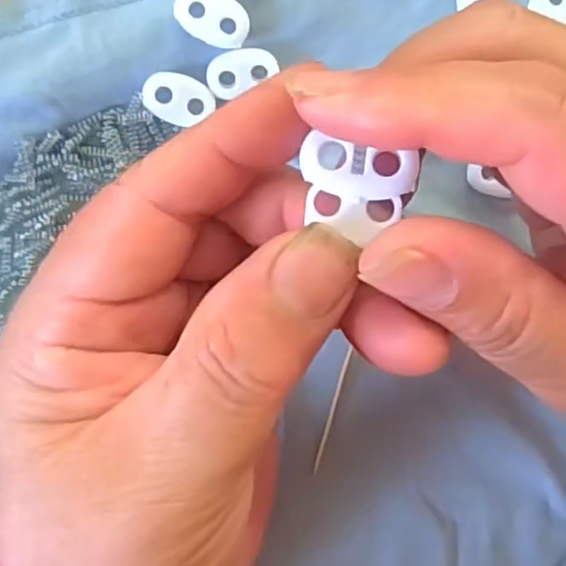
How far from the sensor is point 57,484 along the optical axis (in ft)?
0.41

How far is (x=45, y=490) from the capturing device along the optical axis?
0.13 metres

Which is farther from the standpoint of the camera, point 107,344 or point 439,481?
point 439,481

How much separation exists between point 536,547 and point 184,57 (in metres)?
0.21

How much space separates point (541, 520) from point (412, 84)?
19.2 cm

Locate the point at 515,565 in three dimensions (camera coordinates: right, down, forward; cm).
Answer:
(8.4, 9.9, 24.4)

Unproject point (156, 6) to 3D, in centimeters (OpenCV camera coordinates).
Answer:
(-3.8, -8.4, 18.7)

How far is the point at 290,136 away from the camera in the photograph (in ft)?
0.39

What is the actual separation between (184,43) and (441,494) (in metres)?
0.17

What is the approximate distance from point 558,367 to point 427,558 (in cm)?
14.1

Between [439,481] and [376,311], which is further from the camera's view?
[439,481]

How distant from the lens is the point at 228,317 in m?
0.12

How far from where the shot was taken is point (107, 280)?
12.4 cm

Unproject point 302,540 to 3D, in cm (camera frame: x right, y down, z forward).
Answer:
(0.7, 8.6, 23.7)

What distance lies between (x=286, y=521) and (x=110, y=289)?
0.14m

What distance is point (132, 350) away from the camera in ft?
0.44

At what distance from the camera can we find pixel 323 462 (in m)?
0.23

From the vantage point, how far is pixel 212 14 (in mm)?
183

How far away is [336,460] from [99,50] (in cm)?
15.4

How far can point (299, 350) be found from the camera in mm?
121
